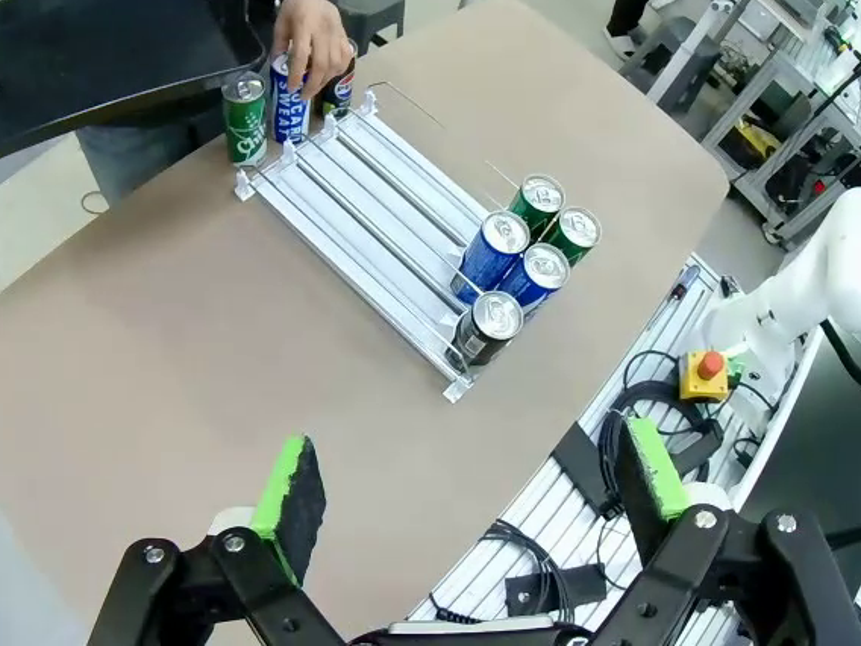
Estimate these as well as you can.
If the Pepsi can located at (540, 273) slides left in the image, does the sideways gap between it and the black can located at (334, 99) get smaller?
Yes

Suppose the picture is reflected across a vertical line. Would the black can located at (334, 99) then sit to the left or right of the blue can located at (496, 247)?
Right

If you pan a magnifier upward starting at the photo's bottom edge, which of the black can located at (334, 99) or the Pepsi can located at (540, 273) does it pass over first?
The Pepsi can

